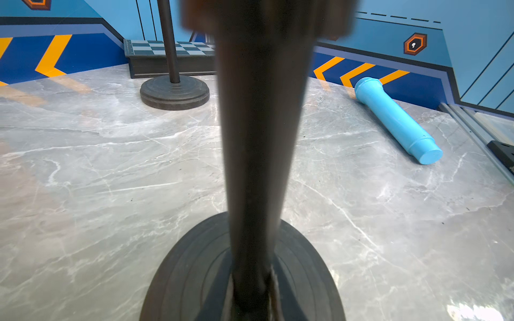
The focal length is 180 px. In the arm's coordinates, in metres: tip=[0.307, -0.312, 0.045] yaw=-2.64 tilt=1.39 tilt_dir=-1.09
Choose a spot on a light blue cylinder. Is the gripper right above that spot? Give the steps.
Light blue cylinder: at (413, 137)
Spot straight below the gripper: (251, 259)
Gap right in the picture: about 0.230 m
Gap up in the picture: about 0.170 m
Picture right, in the arm's axes = (cos(yaw), sin(yaw)) = (cos(-2.64), sin(-2.64)) = (-0.877, -0.481)
Picture up, in the arm's axes = (-sin(yaw), cos(yaw)) = (0.481, -0.877)
Move = gap right * picture right + gap up * picture up = 0.230 * (-0.877, -0.481) + 0.170 * (0.481, -0.877) = (-0.120, -0.260) m
Target = tip + move = (0.307, -0.312) + (-0.120, -0.260) = (0.187, -0.572) m
Distance to move = sqrt((-0.120)^2 + (-0.260)^2) = 0.286 m
Lined up (within 0.02 m)? 0.286 >= 0.02, so no
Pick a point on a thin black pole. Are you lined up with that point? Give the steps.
Thin black pole: at (175, 78)
Spot straight below the gripper: (251, 259)
Gap right in the picture: about -0.128 m
Gap up in the picture: about 0.273 m
Picture right, in the arm's axes = (cos(yaw), sin(yaw)) = (cos(-2.64), sin(-2.64)) = (-0.877, -0.481)
Picture up, in the arm's axes = (-sin(yaw), cos(yaw)) = (0.481, -0.877)
Move = gap right * picture right + gap up * picture up = -0.128 * (-0.877, -0.481) + 0.273 * (0.481, -0.877) = (0.244, -0.178) m
Target = tip + move = (0.307, -0.312) + (0.244, -0.178) = (0.551, -0.490) m
Distance to move = sqrt(0.244^2 + (-0.178)^2) = 0.302 m
Lined up (within 0.02 m)? 0.302 >= 0.02, so no
